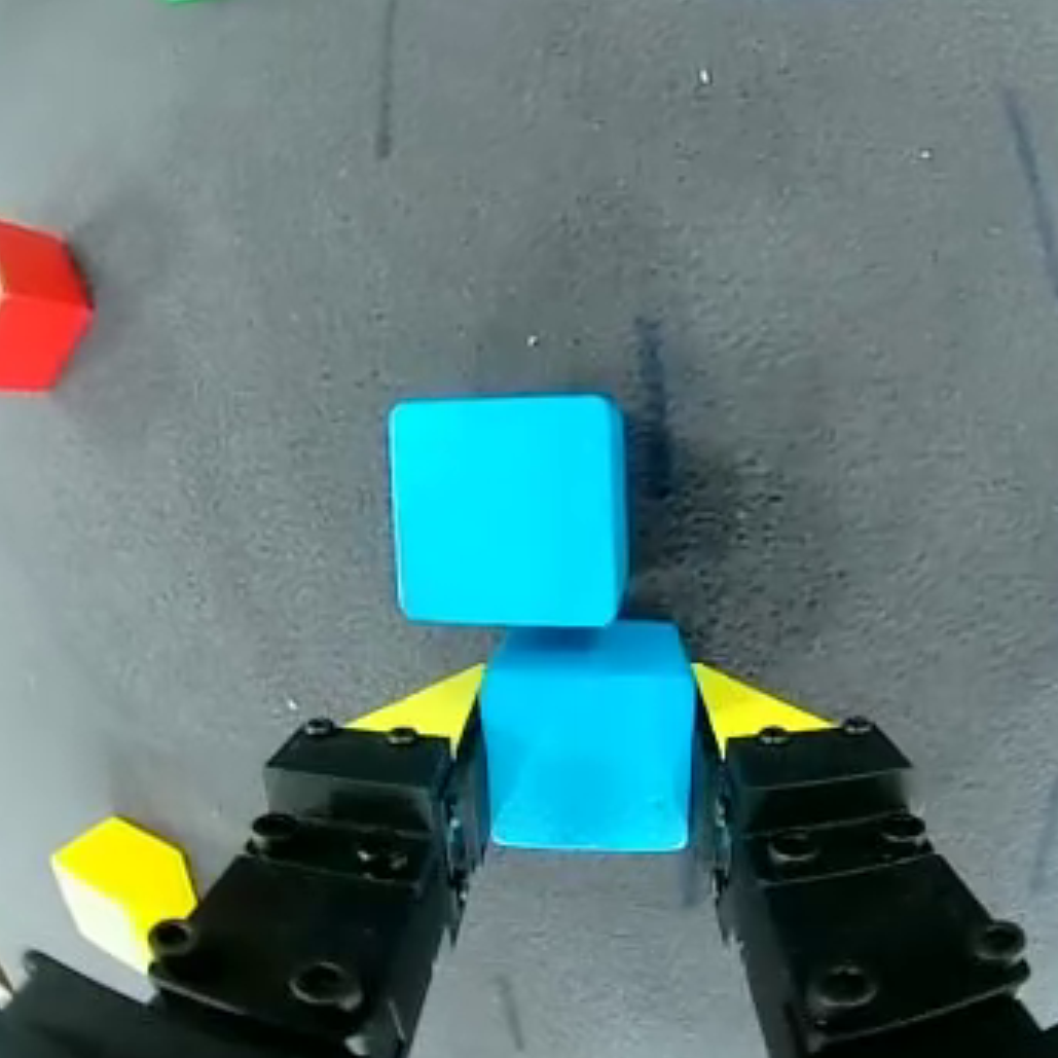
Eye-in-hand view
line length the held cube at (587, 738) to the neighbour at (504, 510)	34 mm
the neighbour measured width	31 mm
